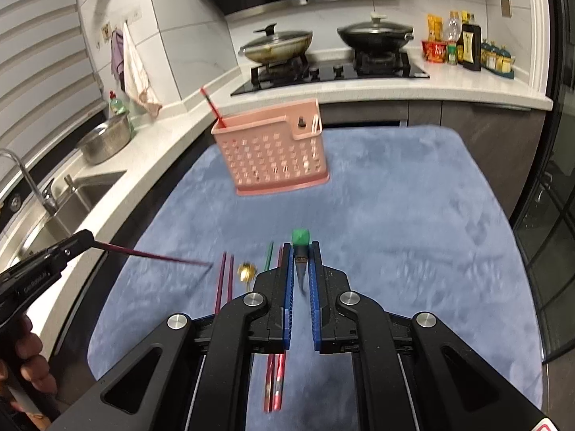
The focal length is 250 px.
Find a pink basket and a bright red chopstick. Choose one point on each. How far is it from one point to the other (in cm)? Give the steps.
Pink basket: pixel (270, 154), depth ≈ 41.9 cm
Bright red chopstick: pixel (221, 123), depth ≈ 43.3 cm
Offset across the image ≈ 11.5 cm
Depth offset = 43.3 - 41.9 = 1.4 cm
Total distance = √(offset across the image² + depth offset²) = √(11.5² + 1.4²) = 11.6 cm
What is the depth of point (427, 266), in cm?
29.2
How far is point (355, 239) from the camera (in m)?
0.353
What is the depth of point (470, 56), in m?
0.764
